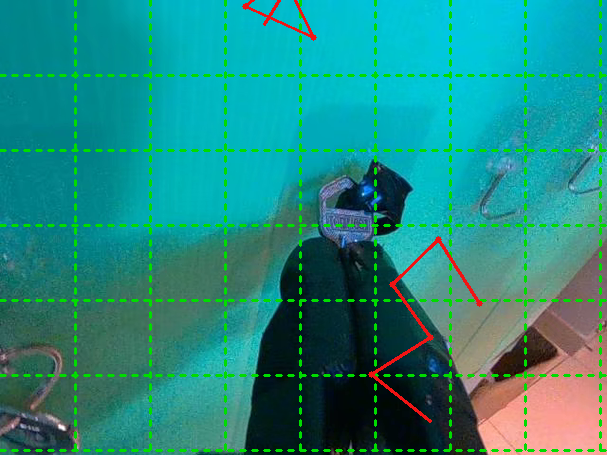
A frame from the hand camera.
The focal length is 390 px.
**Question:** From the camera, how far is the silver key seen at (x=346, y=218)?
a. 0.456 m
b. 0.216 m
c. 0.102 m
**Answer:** c

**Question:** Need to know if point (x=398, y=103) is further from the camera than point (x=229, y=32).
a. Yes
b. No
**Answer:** a

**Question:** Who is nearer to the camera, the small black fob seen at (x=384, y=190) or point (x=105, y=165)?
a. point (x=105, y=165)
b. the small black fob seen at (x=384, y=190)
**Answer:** a

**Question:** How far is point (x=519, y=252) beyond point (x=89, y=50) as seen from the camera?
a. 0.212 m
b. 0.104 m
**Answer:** a

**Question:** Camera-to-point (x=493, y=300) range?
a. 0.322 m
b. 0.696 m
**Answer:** a

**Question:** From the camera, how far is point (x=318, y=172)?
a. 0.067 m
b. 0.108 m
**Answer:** b

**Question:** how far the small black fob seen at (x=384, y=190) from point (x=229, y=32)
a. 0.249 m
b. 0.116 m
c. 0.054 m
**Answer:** c

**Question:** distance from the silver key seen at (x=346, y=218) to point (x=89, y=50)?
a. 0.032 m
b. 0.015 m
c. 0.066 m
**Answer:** c

